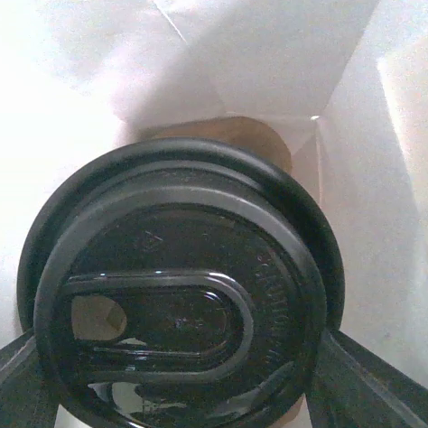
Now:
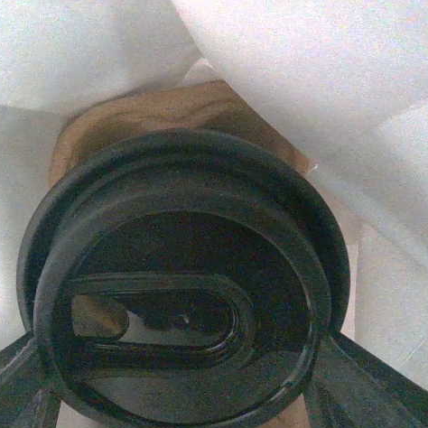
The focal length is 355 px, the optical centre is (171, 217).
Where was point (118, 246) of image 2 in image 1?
moved
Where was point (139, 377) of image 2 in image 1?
moved
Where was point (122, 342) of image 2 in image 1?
moved
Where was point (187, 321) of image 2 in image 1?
moved
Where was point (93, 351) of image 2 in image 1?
moved
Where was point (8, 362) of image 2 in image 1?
on the gripper
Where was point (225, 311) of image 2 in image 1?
moved
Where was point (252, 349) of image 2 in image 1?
moved
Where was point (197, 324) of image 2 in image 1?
moved
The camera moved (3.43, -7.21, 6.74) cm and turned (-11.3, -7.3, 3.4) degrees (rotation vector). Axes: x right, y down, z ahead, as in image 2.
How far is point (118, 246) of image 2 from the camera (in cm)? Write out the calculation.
Same point in image 1: it moved, so can't triangulate
Depth by eye ≈ 8.3 cm
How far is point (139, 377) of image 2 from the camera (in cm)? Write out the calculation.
Same point in image 1: it moved, so can't triangulate
Depth by eye ≈ 8.9 cm
